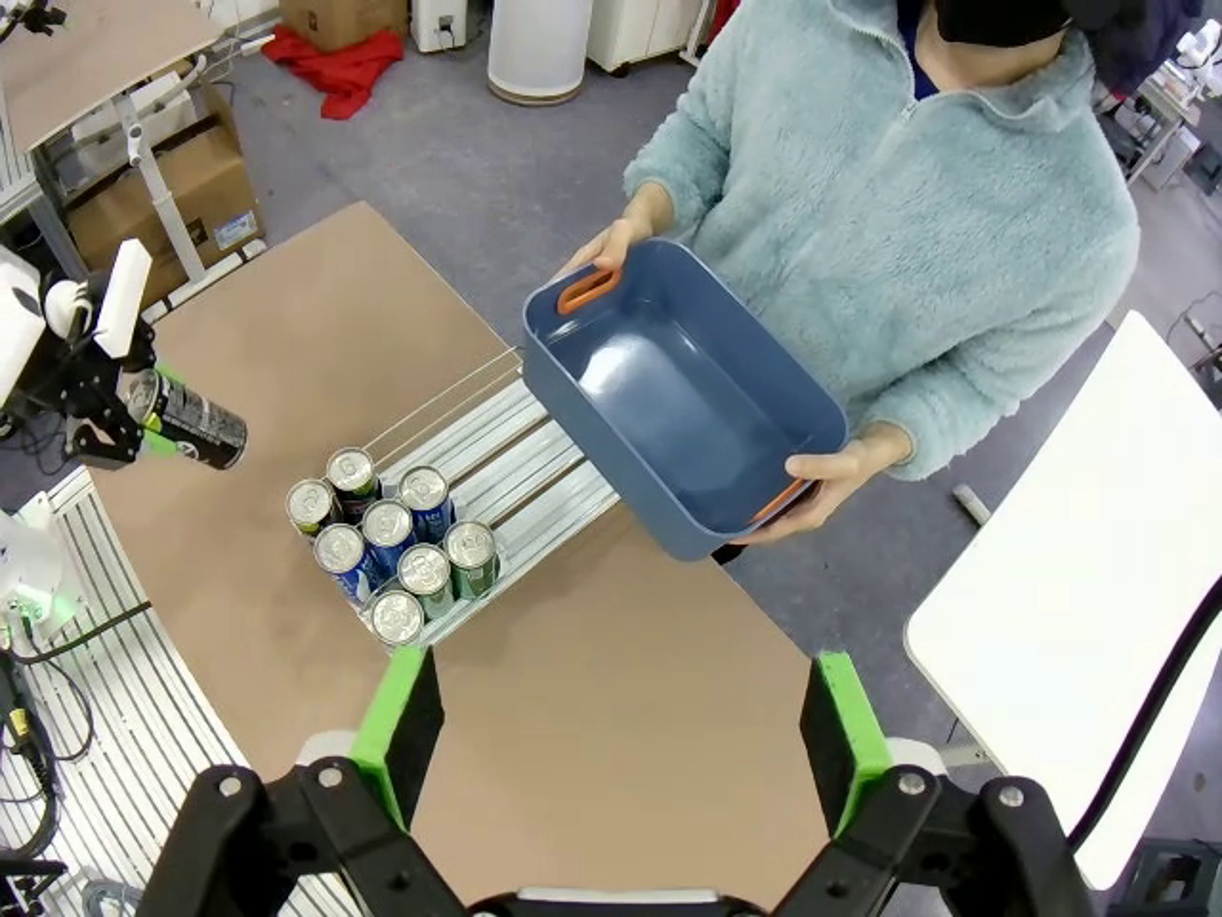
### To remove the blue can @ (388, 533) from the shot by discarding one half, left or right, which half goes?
left

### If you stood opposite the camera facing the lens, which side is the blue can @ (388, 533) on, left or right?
right

